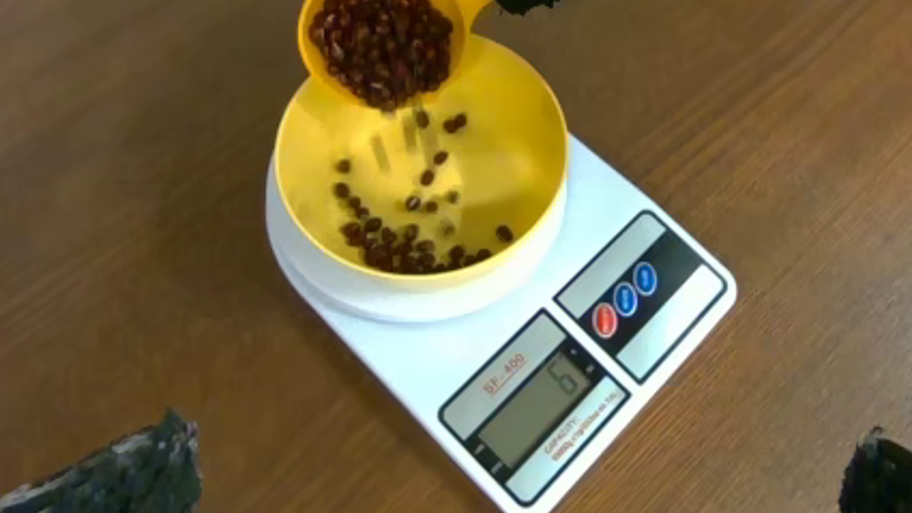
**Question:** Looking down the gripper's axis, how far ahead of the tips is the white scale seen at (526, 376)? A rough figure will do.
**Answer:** Something like 18 cm.

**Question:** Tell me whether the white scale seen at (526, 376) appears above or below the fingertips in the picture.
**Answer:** In the picture, the white scale seen at (526, 376) is above the fingertips.

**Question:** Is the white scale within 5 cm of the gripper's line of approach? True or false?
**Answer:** False

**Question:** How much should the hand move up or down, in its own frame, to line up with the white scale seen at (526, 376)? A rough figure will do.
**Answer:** Move 12 cm down.

